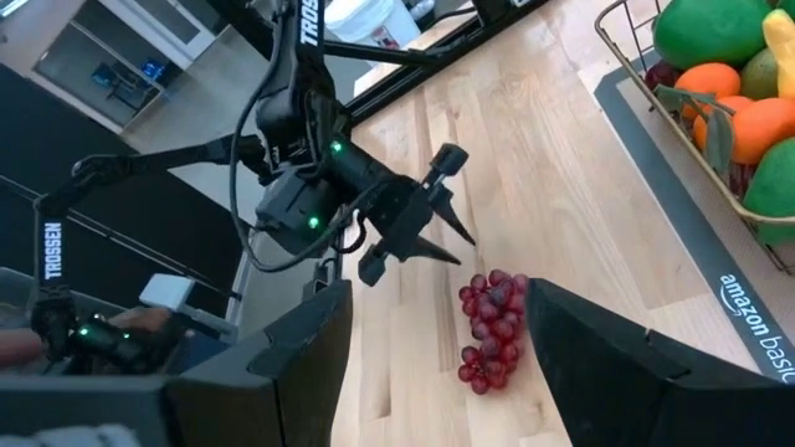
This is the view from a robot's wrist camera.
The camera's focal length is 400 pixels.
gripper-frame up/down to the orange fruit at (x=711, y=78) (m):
0.054 up
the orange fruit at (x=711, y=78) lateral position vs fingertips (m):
0.239 right
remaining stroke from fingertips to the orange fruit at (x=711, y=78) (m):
0.244
